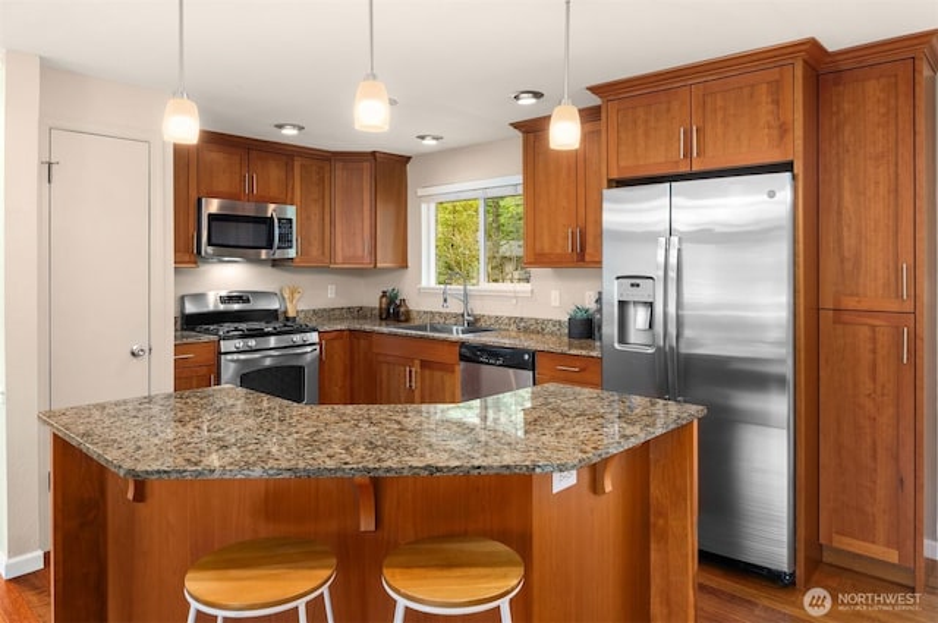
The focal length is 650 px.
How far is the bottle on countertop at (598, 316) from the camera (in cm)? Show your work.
Endpoints: (598, 290), (598, 342)
Real size ≈ 32.3 cm
Size in the image = 342 - 290 = 52 px
Depth = focal length * real size / size in the image = 650 * 32.3 / 52 = 403.7 cm
